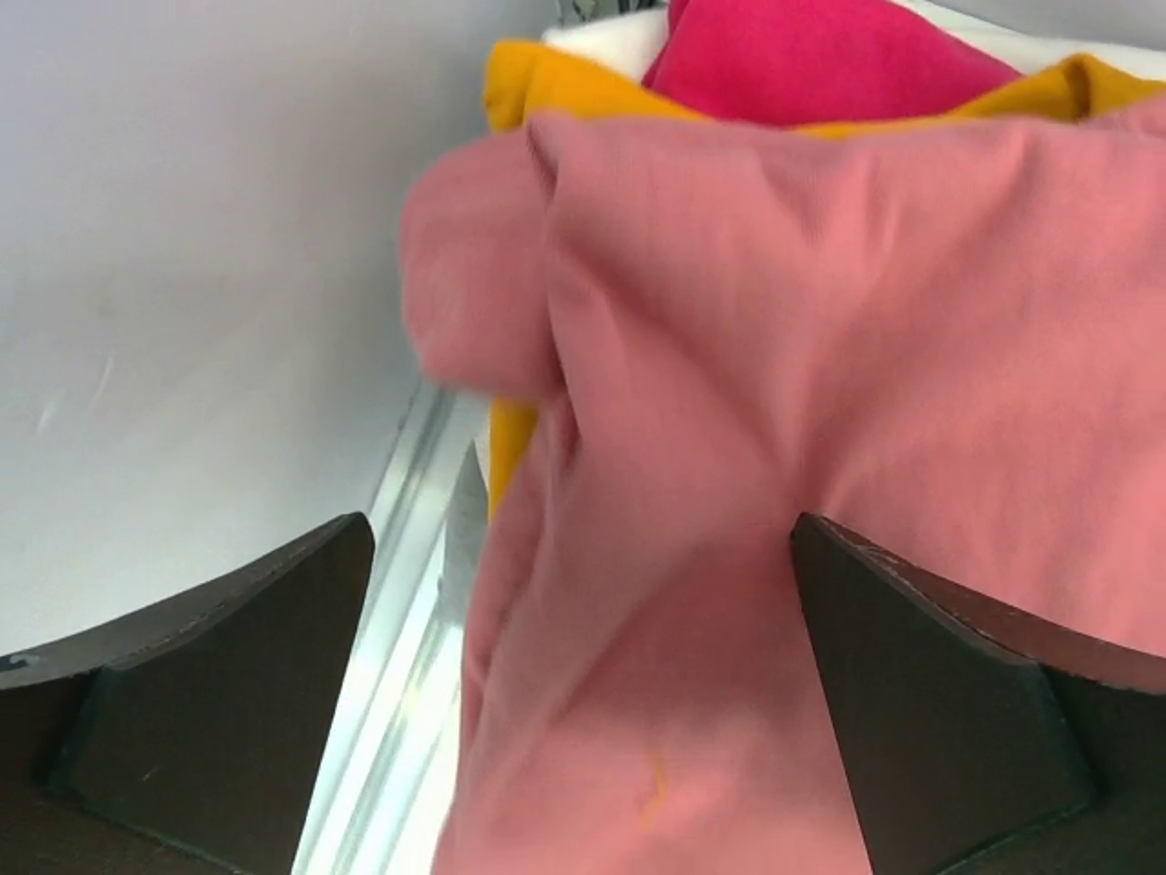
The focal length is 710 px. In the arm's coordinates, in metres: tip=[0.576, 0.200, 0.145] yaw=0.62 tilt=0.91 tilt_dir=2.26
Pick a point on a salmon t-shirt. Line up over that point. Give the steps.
Salmon t-shirt: pixel (820, 347)
Spot straight below the gripper: (567, 543)
Offset right in the picture ≈ 0.050 m
Offset up in the picture ≈ 0.039 m
Picture right, in the arm's axes = (cos(yaw), sin(yaw)) = (cos(0.62), sin(0.62)) = (0.814, 0.581)
Picture up, in the arm's axes = (-sin(yaw), cos(yaw)) = (-0.581, 0.814)
Move = offset right × picture right + offset up × picture up = 0.050 × (0.814, 0.581) + 0.039 × (-0.581, 0.814) = (0.018, 0.061) m
Goal = tip + move = (0.576, 0.200) + (0.018, 0.061) = (0.594, 0.261) m
Distance to move = √(0.018² + 0.061²) = 0.064 m
Lined up to begin with (within 0.02 m)? 0.064 ≥ 0.02, so no
